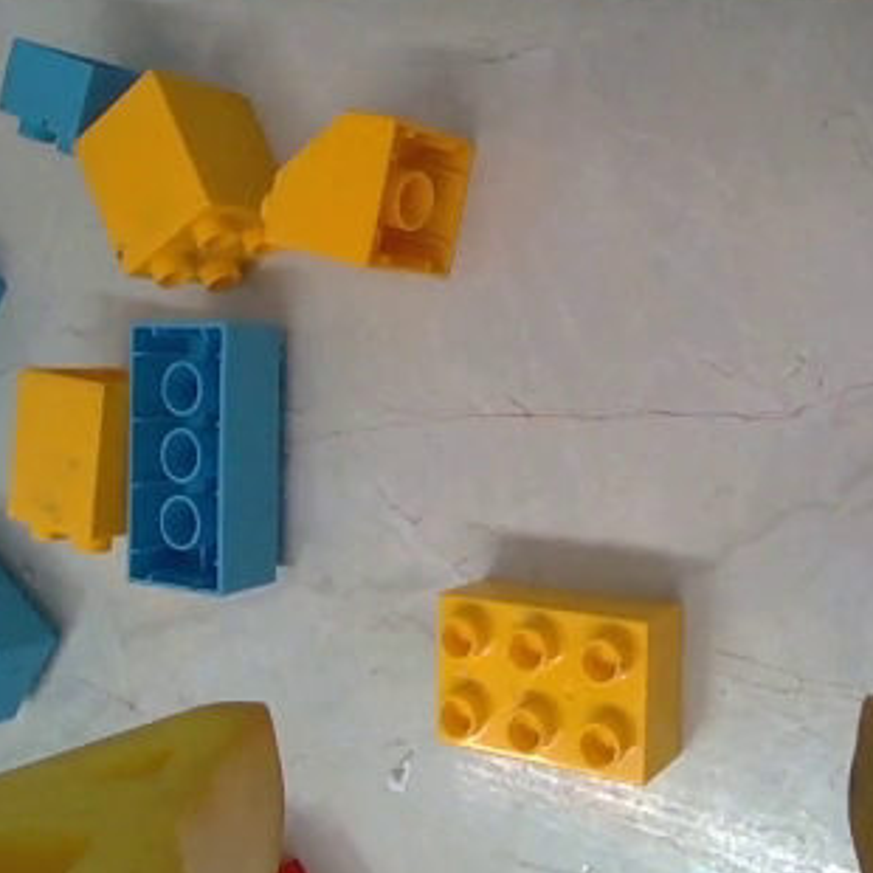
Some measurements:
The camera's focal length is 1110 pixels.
Considering only width, is the blue brick near [204, 516] narrow enough to pass between fingers opened to 7.1cm?
[1] Yes [2] No

1

Must the blue brick near [204, 516] go left or right to be in the horizontal centre of the picture?
[1] right [2] left

1

